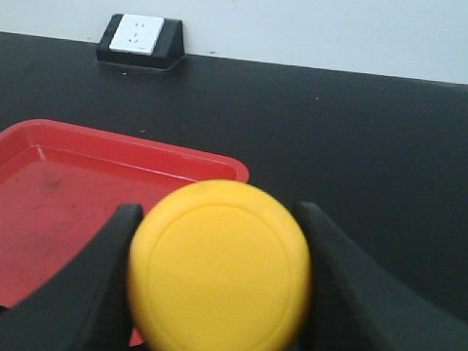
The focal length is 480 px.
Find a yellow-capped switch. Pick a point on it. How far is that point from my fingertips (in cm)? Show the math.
Where the fingertips would meet: at (218, 239), depth: about 12.0 cm
Yellow-capped switch: at (217, 278), depth: about 9.6 cm
Forward = object depth - fingertip depth = 9.6 - 12.0 = -2.4 cm
Right of the fingertips: about 0.0 cm
Down from the fingertips: about 0.2 cm
Distance = sqrt(forward^2 + right^2 + down^2) = sqrt((-2.4)^2 + 0.0^2 + 0.2^2) = 2.4 cm
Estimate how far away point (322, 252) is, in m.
0.10
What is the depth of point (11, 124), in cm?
71.2
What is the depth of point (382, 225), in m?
0.51
